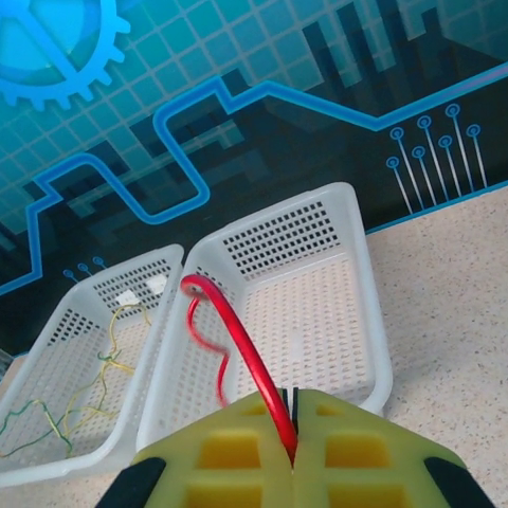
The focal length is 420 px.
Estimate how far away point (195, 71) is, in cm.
50.9
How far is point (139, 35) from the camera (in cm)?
48.5
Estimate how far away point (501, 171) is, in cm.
58.0
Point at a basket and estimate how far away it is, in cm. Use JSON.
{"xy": [60, 364], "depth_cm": 66.1}
